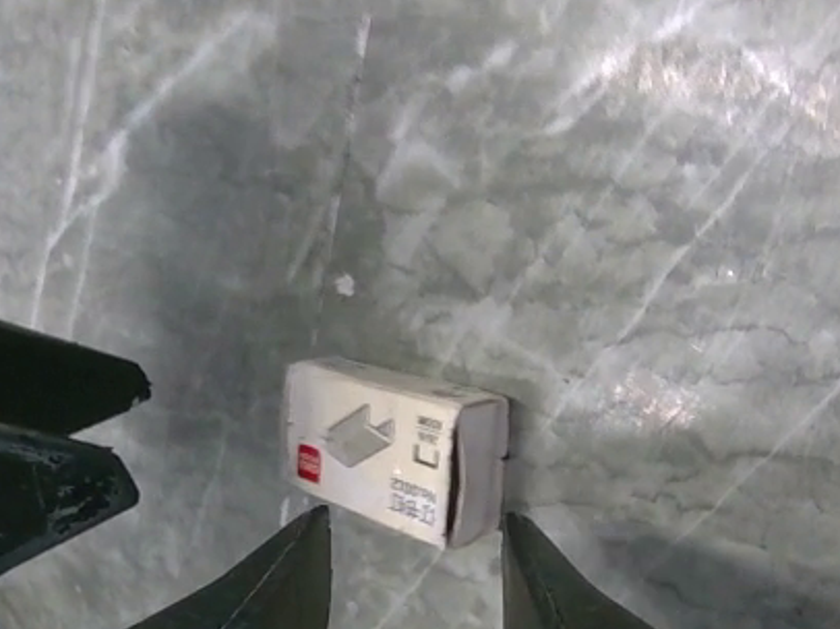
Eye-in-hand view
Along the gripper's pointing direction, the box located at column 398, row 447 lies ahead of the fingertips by 26 millimetres.
